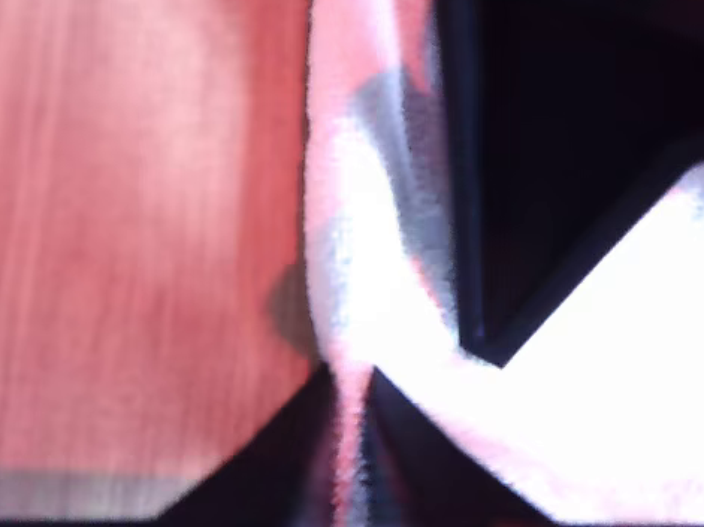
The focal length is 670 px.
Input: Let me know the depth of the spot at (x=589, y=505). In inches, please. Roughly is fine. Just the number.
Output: 6
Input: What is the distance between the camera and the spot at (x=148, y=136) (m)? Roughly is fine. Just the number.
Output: 0.13
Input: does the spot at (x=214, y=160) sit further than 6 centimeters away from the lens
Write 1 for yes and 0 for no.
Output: 1
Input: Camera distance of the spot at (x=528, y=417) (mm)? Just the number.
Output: 143
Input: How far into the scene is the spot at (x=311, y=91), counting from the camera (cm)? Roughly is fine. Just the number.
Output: 14
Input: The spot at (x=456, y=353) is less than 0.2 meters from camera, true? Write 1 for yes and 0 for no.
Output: 1
